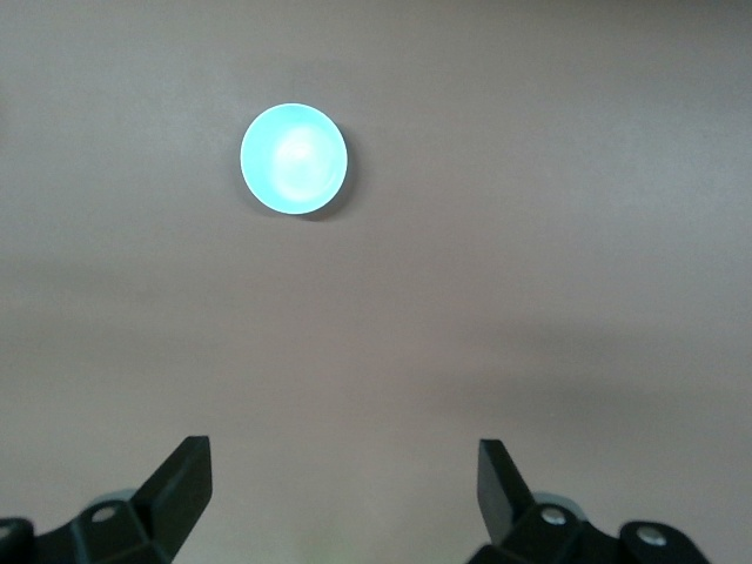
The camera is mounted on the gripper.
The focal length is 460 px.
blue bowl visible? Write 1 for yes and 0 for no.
1

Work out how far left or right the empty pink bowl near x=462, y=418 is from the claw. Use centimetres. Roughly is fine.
This image doesn't seem to have an empty pink bowl in it.

